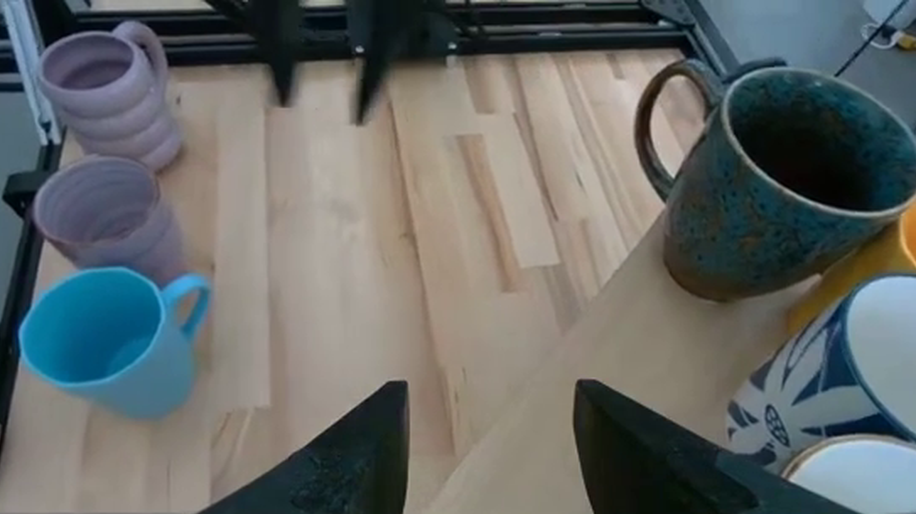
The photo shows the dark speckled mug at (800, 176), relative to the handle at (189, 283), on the right.
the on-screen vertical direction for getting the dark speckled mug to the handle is down
